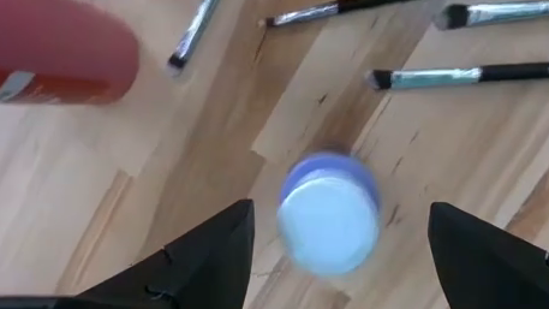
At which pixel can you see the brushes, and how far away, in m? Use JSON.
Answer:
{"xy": [520, 75], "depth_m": 0.174}

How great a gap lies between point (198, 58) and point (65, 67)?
0.064 m

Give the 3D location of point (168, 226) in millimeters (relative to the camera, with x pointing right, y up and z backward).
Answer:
(-57, -40, -218)

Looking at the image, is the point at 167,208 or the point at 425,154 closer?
the point at 425,154

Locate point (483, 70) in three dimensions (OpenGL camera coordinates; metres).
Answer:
(0.099, 0.040, -0.177)

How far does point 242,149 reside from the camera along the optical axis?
20.7 cm

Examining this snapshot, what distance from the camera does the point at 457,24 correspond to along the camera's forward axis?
0.180 metres

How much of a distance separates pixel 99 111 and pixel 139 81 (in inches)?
1.14

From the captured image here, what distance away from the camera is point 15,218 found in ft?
0.770

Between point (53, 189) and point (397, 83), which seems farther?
point (53, 189)

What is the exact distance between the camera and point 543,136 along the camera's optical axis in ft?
0.587

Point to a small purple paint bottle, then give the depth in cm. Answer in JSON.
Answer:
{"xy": [329, 214], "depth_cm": 10.2}

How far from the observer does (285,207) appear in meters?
0.106

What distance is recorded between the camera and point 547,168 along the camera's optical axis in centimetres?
18.0

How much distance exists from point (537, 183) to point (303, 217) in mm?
146

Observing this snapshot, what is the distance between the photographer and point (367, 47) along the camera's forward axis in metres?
0.190

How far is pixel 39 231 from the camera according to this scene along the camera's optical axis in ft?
0.763

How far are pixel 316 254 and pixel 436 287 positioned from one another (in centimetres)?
12.6
